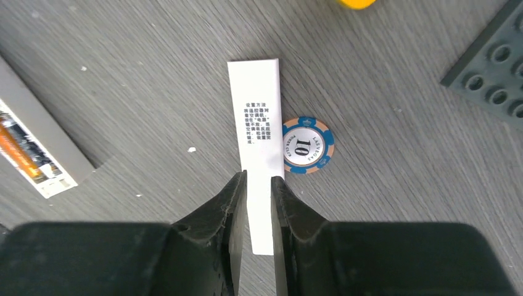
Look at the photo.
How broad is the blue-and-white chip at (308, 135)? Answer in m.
0.031 metres

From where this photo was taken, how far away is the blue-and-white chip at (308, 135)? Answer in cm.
16.7 centimetres

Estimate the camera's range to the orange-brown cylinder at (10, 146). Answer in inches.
6.4 inches

